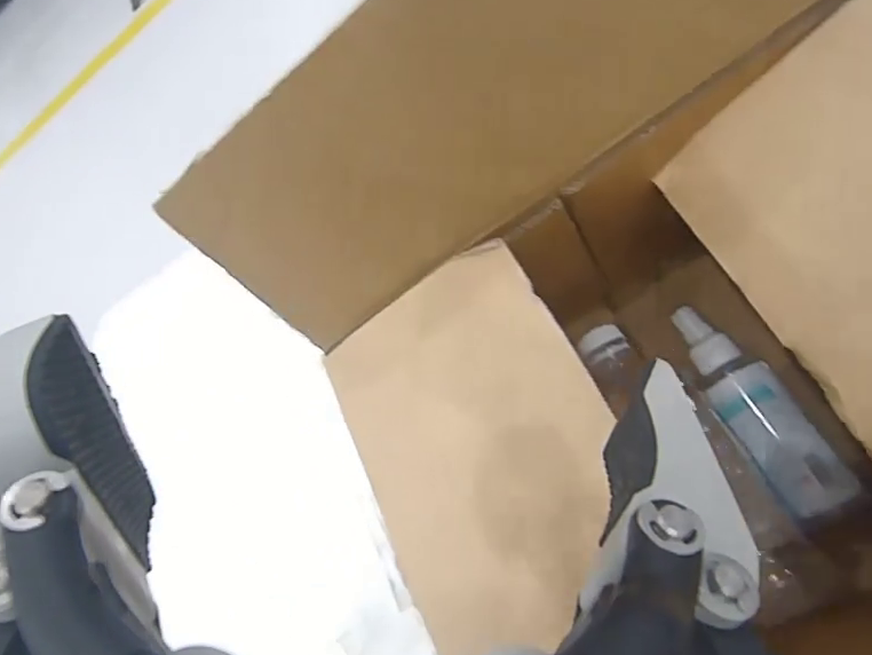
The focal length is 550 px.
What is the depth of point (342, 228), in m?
0.286
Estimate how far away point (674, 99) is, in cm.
26.4
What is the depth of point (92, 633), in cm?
7.0
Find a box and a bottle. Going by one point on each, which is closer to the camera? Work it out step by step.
Box: at (642, 85), depth ≈ 25.6 cm
Bottle: at (770, 425), depth ≈ 31.1 cm
Compare the depths: 25.6 < 31.1
Closer to the camera: box
